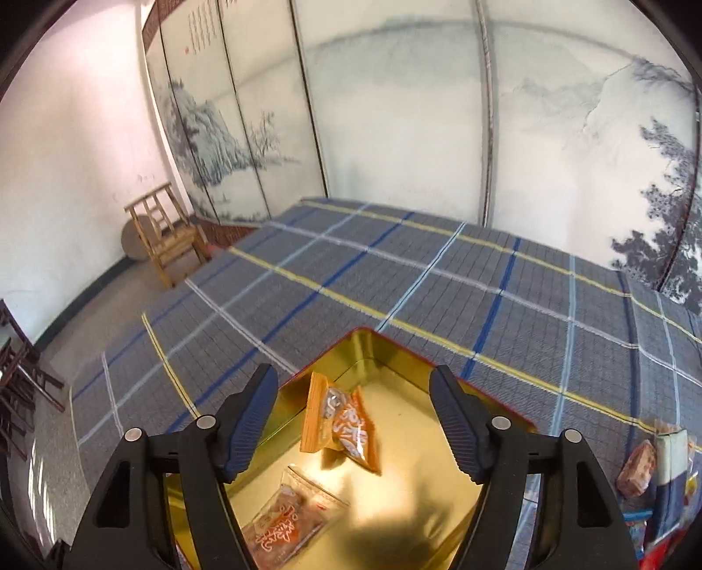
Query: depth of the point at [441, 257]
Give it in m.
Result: About 0.379 m
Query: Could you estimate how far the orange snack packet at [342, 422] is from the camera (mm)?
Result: About 180 mm
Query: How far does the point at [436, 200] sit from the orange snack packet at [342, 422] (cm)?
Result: About 59.0 cm
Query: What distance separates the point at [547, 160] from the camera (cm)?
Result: About 38.6 cm
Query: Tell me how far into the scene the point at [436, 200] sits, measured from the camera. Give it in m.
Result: About 0.618 m
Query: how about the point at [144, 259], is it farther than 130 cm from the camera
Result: Yep
